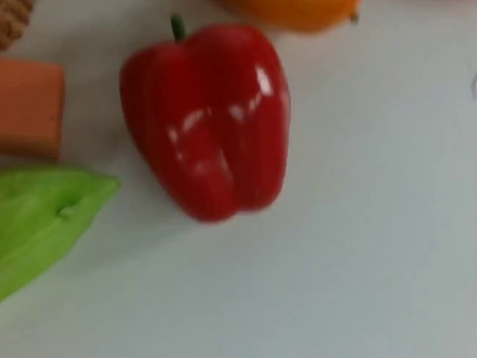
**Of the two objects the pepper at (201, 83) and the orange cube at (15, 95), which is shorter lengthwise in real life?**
orange cube

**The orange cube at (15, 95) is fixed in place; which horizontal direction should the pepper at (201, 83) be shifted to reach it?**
left

